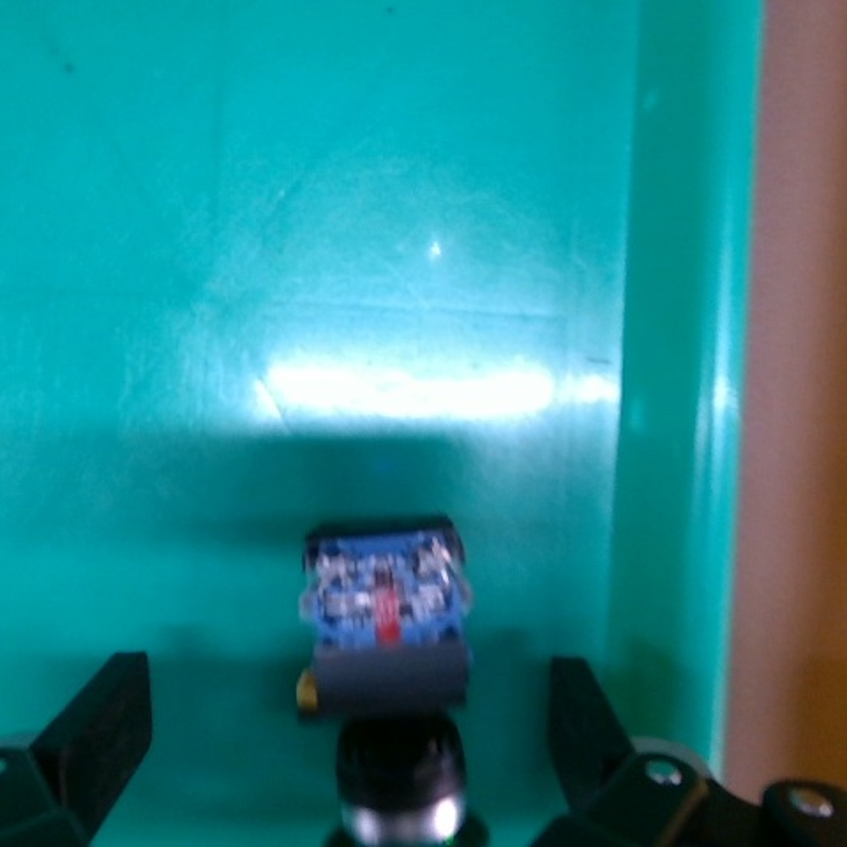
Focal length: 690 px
Input: The shallow green plastic tray at (274, 265): left or right of the hand? Reply in plain English.
Output: Should be left.
Input: if the hand moves 5 cm straight ahead, does it still fall short of the shallow green plastic tray at (274, 265)
Output: No
Input: For the gripper to line up with the shallow green plastic tray at (274, 265), what vertical move in the end effector's frame is needed? Round it. Reply in plain English.
Output: The shallow green plastic tray at (274, 265) is 10 cm up.
